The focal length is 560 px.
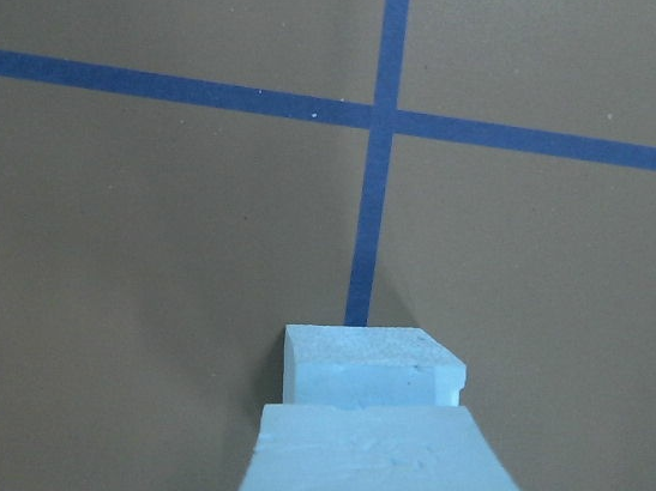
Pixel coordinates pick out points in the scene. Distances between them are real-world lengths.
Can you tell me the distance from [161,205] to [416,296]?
114mm

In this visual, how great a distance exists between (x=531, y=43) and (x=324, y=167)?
0.103 meters

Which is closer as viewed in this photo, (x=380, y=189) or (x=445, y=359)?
(x=445, y=359)

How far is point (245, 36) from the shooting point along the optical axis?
22.5 centimetres

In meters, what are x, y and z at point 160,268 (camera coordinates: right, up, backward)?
(-0.069, -0.010, -0.230)

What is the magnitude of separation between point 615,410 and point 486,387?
0.064 metres

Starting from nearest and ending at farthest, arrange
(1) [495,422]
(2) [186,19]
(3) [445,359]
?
(3) [445,359] < (2) [186,19] < (1) [495,422]

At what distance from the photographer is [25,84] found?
0.717 ft

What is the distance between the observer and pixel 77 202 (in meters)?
0.225

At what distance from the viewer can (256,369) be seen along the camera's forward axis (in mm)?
238

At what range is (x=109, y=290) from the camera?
0.752 ft

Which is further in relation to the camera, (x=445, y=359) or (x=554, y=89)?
(x=554, y=89)

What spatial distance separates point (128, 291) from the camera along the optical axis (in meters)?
0.230

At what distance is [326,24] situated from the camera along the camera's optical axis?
22.7 centimetres

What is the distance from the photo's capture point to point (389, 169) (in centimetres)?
23.5

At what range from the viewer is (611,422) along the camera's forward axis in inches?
10.09

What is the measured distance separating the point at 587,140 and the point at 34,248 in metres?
0.237

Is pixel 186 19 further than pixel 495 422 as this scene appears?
No

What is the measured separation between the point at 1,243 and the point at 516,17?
0.231 meters

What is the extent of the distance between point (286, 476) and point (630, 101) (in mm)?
221

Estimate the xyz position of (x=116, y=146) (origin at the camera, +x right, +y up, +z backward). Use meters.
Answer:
(-0.085, 0.040, -0.224)

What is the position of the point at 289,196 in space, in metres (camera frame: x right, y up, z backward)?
(-0.016, 0.020, -0.232)

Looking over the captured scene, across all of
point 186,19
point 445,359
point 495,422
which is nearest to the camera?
point 445,359
